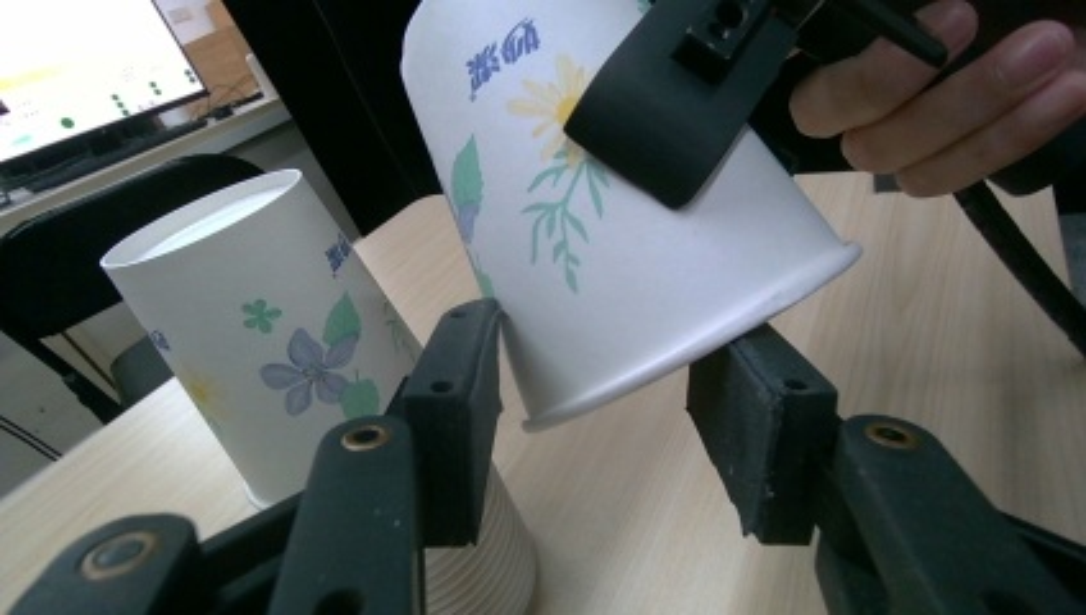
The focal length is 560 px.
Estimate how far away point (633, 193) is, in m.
0.086
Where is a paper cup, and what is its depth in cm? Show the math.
Pixel: (285, 339)
Edge pixels: (183, 383), (364, 267)
Apparent size = sqrt((364 - 183)^2 + (383 - 267)^2) = 215 px
Physical size ≈ 5.5 cm
Depth = focal length * physical size / apparent size = 560 * 5.5 / 215 = 14.3 cm
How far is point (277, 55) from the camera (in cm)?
137.5
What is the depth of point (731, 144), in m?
0.081
